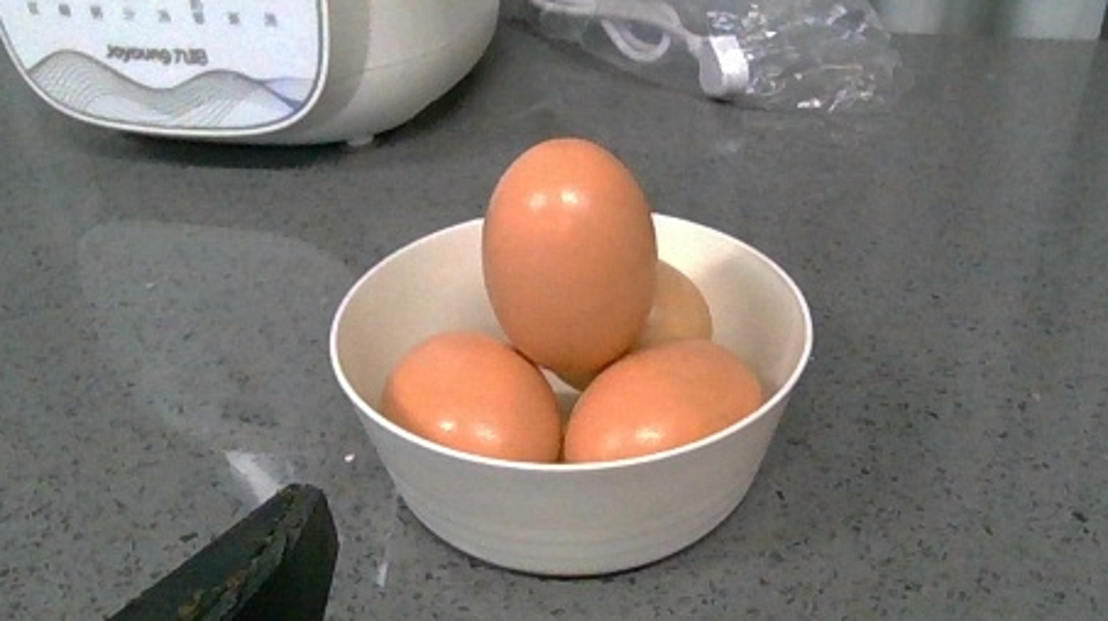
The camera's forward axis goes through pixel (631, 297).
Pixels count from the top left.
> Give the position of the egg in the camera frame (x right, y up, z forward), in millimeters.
(-15, 9, 224)
